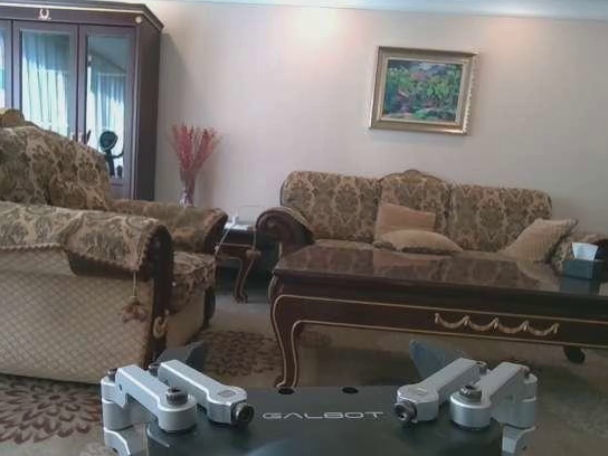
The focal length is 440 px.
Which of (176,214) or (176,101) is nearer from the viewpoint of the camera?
(176,214)

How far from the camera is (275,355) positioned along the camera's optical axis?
2.09m

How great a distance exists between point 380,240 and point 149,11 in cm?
244.0

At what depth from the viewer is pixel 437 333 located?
1654mm

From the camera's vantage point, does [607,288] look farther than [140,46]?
No

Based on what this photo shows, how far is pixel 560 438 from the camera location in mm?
1564

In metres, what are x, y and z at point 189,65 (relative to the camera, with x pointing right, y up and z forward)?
(-0.960, 1.359, 3.710)

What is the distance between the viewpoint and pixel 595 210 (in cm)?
370.8

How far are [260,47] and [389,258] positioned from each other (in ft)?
7.75

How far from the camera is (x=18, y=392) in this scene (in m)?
1.52

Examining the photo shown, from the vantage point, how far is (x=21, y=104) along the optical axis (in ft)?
10.98

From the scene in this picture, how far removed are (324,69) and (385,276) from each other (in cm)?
251.3

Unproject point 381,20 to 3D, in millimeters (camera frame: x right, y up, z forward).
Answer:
(625, 1670, 3649)

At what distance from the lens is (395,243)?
9.479 feet

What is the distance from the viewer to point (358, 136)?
12.200 feet

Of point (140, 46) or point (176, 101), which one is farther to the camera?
point (176, 101)

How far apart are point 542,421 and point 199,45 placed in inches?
138.54
